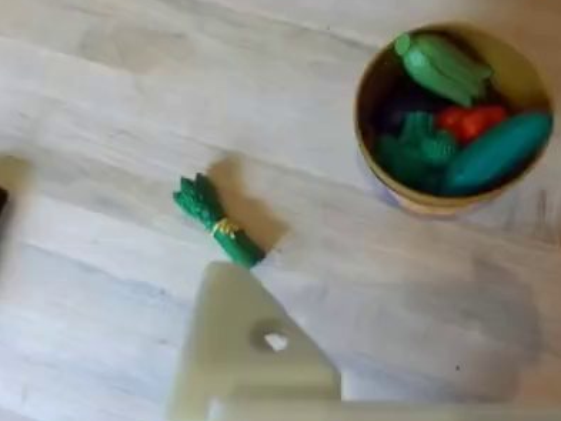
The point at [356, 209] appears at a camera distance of 46.7 cm.
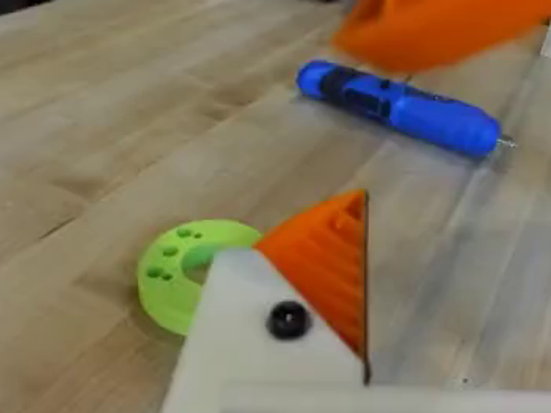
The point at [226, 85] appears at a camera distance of 59.6 cm.
